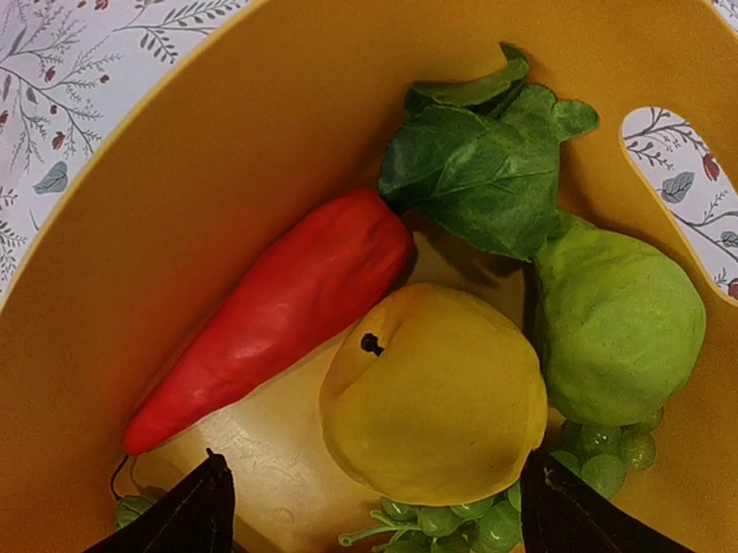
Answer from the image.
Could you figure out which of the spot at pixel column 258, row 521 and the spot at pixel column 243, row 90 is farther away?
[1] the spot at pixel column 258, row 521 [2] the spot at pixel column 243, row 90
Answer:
[1]
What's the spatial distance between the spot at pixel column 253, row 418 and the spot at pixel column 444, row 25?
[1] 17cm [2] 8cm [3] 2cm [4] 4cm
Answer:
[1]
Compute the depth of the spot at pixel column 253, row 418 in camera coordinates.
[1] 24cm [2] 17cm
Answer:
[2]
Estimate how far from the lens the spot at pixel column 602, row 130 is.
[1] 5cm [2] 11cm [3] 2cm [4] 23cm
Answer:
[2]
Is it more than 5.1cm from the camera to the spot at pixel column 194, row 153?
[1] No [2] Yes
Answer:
[2]
